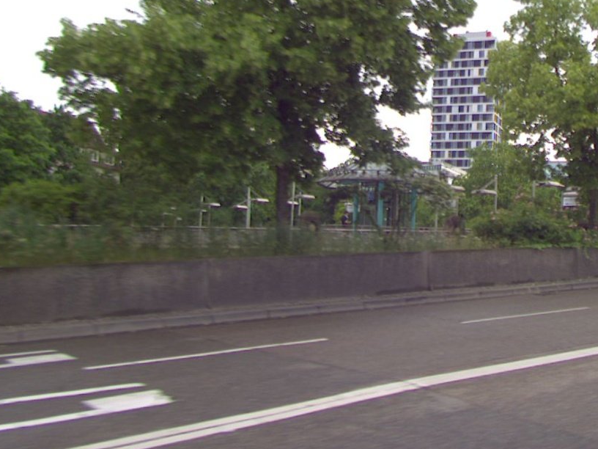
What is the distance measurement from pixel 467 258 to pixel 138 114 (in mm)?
7536

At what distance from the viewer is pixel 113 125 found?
14.5 meters

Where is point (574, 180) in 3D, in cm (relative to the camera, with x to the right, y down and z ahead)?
(776, -120, 1964)

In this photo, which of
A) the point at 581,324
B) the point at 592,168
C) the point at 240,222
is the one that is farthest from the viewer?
the point at 592,168

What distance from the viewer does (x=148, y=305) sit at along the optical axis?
12436 mm

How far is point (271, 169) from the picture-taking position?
15567mm

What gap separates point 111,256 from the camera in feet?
41.7

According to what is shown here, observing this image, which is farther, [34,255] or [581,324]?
[34,255]

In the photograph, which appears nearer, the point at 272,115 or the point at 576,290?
the point at 272,115

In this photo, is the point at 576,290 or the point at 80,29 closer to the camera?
the point at 80,29

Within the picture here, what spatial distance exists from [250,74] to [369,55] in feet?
6.90

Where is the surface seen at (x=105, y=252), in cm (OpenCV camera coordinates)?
(-313, 42, 1265)

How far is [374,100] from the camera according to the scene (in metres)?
16.4

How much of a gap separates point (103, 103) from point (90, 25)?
129 cm

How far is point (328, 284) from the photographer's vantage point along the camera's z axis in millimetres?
14121

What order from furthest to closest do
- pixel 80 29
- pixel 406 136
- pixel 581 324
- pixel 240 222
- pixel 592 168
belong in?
pixel 592 168 > pixel 406 136 > pixel 240 222 > pixel 80 29 > pixel 581 324

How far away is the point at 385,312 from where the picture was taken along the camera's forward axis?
12.4m

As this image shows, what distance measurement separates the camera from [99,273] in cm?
1209

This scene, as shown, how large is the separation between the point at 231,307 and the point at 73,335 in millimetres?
2670

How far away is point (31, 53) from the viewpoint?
13.6 m

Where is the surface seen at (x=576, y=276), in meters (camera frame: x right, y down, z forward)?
(7.02, 1.29, 17.69)

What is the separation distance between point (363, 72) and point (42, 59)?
5.78m

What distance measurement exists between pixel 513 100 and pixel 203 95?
1037 cm
